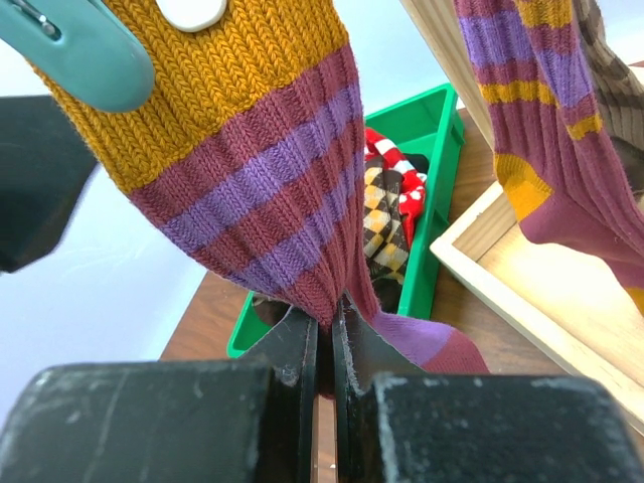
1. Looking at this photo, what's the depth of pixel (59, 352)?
About 62.2cm from the camera.
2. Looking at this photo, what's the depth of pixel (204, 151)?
About 8.1cm from the camera.
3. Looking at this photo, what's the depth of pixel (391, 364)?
About 3.4cm from the camera.
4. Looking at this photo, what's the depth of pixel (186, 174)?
About 8.1cm from the camera.
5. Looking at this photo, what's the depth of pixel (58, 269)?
About 62.2cm from the camera.
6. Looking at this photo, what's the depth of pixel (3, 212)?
About 13.2cm from the camera.
